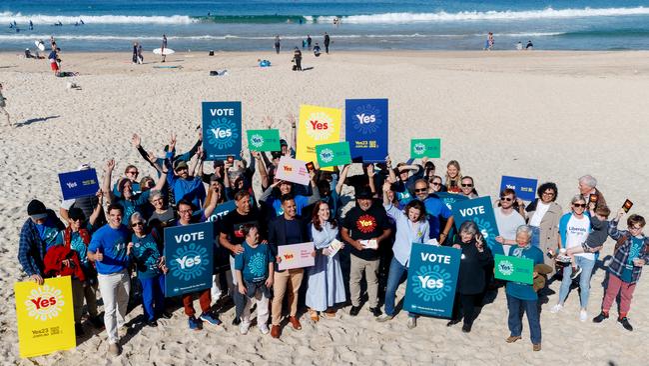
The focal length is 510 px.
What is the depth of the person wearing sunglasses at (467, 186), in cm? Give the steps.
Edge pixels: (469, 176), (470, 198)
Actual size ~ 36.5 cm
Apparent size = sqrt((470 - 469)**2 + (198 - 176)**2) = 22 px
Depth = focal length * actual size / apparent size = 510 * 36.5 / 22 = 846.1 cm
